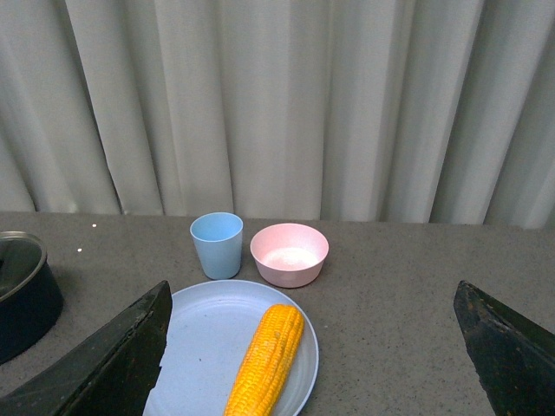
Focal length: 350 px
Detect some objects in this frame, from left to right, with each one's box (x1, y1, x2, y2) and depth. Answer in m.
1. gray curtain: [0, 0, 555, 228]; 0.589 m
2. dark pot: [0, 231, 63, 364]; 0.423 m
3. light blue plate: [144, 280, 319, 416]; 0.451 m
4. blue cup: [190, 212, 243, 280]; 0.552 m
5. yellow corn cob: [224, 304, 304, 416]; 0.342 m
6. pink bowl: [251, 223, 329, 288]; 0.578 m

